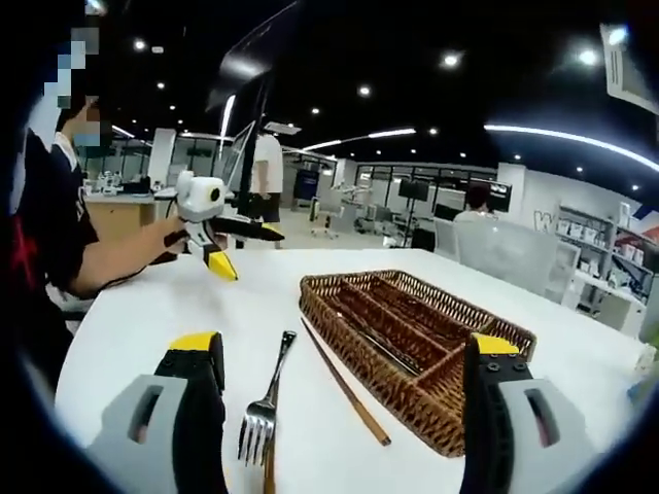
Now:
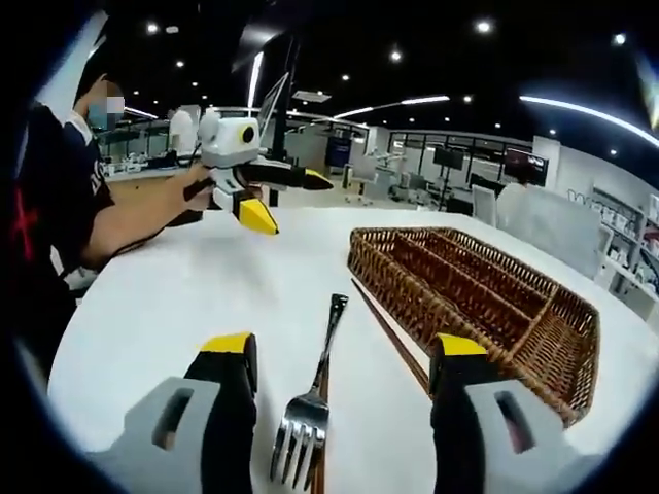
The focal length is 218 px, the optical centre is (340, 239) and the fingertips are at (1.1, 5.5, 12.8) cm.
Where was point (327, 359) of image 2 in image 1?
[277, 379]
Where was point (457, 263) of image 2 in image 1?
[397, 303]
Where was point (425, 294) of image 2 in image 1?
[350, 333]
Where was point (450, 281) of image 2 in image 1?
[383, 320]
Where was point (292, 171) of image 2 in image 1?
[251, 225]
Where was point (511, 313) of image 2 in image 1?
[431, 346]
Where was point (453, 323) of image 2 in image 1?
[370, 356]
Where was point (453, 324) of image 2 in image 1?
[370, 357]
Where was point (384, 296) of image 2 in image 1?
[325, 333]
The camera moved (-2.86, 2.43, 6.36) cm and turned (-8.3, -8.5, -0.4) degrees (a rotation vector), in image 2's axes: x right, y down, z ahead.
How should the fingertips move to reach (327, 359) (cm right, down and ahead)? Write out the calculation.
Same point in image 1: (277, 379)
Lens distortion: too large to triangulate
Estimated depth ≈ 15.8 cm
Right of the camera ≈ -1.1 cm
Down from the camera ≈ 9.8 cm
From the fingertips = (right, down, depth) - fingertips = (-1.1, 9.8, 15.8) - (1.1, 5.5, 12.8) = (-2.2, 4.3, 3.0) cm
If I closed now, would that point be between the fingertips? no
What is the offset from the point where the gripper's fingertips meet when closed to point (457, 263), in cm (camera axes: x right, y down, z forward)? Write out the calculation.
Same point in image 1: (397, 303)
Lens distortion: too large to triangulate
Estimated depth ≈ 32.0 cm
Right of the camera ≈ 19.3 cm
Down from the camera ≈ 4.0 cm
From the fingertips = (right, down, depth) - fingertips = (19.3, 4.0, 32.0) - (1.1, 5.5, 12.8) = (18.2, -1.5, 19.2) cm
If I closed now, would that point be between the fingertips? no
